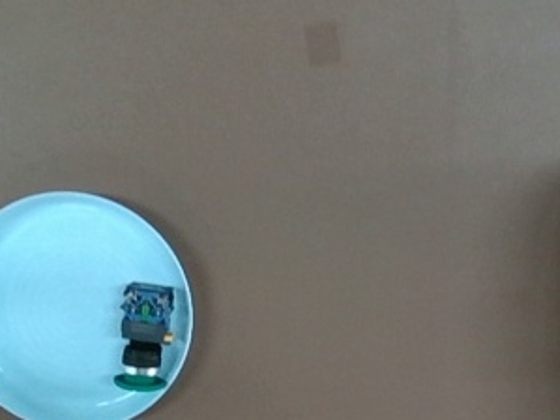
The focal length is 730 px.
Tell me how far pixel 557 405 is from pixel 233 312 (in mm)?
267

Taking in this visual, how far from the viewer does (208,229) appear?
0.553 meters

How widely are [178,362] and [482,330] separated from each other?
0.235 m

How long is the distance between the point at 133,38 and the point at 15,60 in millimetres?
88

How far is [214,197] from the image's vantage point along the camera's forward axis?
21.66 inches

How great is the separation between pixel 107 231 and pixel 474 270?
0.922ft

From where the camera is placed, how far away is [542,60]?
537mm

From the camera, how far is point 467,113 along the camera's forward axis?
54.1 centimetres

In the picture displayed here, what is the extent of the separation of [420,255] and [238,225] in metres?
0.140

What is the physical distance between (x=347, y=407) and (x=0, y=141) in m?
0.333

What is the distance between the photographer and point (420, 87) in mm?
540

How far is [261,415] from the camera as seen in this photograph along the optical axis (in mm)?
565

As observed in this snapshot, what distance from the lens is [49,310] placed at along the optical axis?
560 mm

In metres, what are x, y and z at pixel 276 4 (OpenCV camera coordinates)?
(-0.002, -0.147, 0.536)

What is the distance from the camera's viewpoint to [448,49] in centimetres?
53.7

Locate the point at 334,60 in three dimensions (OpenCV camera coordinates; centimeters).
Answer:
(4.0, -10.7, 53.9)

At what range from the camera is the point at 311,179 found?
54.8 cm

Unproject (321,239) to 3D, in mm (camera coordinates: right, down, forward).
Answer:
(31, 23, 552)
